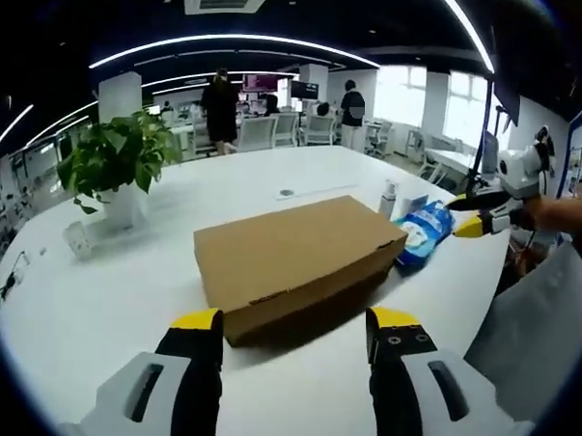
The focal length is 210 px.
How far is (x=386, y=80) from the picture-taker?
14.194 feet

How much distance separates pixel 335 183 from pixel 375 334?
0.652 metres

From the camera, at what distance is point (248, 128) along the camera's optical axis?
197.2 centimetres

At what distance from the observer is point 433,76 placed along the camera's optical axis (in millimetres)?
3114

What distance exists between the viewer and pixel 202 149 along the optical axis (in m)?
2.779

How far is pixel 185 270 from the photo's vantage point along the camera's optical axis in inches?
12.98

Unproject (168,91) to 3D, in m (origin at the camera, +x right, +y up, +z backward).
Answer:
(-3.847, 3.960, -4.593)

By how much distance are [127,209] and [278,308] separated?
470mm

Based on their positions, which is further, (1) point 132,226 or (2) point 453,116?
(2) point 453,116

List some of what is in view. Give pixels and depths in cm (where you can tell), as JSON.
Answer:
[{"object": "closed brown cardboard shoe box", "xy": [298, 257], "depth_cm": 24.5}, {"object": "potted plant", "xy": [115, 161]}, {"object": "white table", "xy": [124, 310]}]

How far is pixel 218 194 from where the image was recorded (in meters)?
0.605

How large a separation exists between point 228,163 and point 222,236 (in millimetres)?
704

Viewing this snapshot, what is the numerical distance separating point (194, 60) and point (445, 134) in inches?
265.62

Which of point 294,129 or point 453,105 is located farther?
point 453,105

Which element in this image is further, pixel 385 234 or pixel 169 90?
pixel 169 90

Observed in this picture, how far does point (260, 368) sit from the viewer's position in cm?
19.6

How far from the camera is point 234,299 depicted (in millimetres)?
192

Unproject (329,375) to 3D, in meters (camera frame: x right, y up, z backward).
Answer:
(0.045, -0.190, -0.188)
